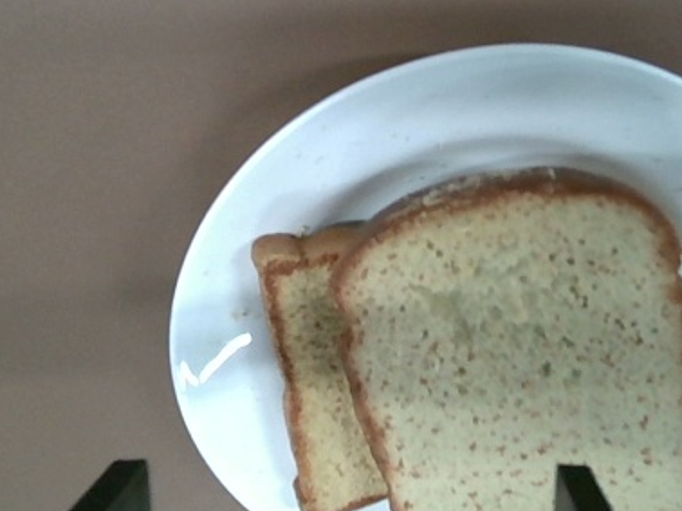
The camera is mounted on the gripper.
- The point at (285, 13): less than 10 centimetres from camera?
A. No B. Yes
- A
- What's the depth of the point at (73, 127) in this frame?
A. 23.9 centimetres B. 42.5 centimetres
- A
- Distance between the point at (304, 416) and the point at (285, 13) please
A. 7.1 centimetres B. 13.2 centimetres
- B
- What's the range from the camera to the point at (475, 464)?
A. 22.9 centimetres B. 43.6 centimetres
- A
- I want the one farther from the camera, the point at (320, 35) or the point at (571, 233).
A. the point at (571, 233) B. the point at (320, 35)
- B
